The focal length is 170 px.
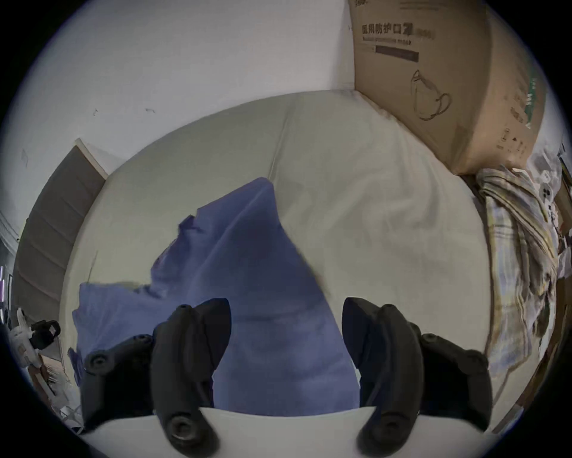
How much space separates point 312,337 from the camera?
0.454ft

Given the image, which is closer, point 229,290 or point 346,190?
point 229,290

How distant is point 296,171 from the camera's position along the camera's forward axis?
0.265 meters

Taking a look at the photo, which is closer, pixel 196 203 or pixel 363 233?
pixel 363 233

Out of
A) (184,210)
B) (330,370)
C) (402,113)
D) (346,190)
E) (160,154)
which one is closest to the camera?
(330,370)

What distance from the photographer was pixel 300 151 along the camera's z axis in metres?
0.296

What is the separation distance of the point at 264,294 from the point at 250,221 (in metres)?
0.090

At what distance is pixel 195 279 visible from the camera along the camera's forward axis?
196mm

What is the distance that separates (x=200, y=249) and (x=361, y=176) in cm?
25.7

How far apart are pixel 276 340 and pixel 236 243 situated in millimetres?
131

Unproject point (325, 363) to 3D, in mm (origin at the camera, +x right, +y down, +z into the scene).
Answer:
(37, 127, 125)

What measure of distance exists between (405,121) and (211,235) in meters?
0.538

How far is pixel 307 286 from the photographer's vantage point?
6.56 inches

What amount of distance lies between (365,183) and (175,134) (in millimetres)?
748

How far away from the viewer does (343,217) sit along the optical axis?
20.8cm

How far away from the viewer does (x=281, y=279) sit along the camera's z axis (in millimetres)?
187

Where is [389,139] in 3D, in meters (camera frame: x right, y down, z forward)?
(0.225, -0.195, 0.291)

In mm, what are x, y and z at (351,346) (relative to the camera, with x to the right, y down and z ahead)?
(41, 74, 85)

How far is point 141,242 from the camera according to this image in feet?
0.814

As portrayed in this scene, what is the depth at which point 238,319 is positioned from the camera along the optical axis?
0.163 metres

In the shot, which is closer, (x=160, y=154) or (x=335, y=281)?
(x=335, y=281)

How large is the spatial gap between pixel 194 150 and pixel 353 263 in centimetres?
47.1

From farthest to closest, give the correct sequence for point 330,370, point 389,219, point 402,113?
point 402,113 > point 389,219 > point 330,370
